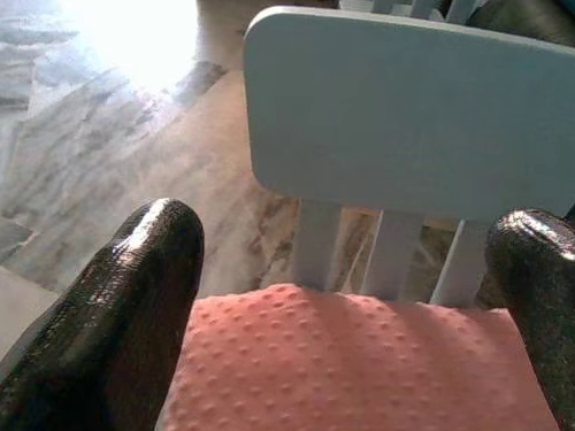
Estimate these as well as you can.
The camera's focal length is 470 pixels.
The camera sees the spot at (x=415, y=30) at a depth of 39 centimeters.
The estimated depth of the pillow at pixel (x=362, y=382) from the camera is 46 centimeters.
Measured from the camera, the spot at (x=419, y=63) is 40 centimeters away.
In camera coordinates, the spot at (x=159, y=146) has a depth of 124 centimeters.
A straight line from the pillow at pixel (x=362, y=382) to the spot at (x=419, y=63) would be 31 centimeters long.
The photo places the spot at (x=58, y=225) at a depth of 104 centimeters.
